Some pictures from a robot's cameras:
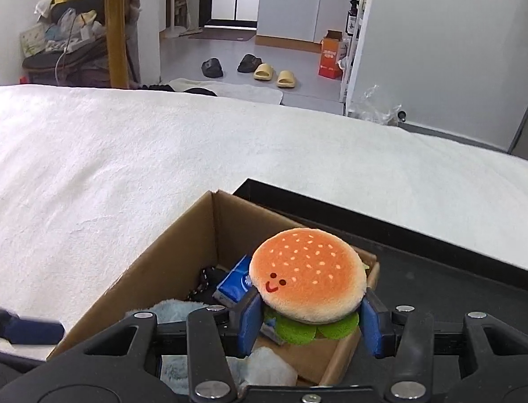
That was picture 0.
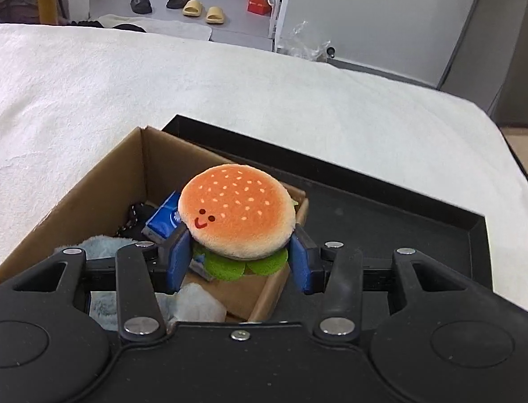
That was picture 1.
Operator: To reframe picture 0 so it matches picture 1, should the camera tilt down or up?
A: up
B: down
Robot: B: down
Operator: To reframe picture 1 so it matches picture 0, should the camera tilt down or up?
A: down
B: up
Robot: B: up
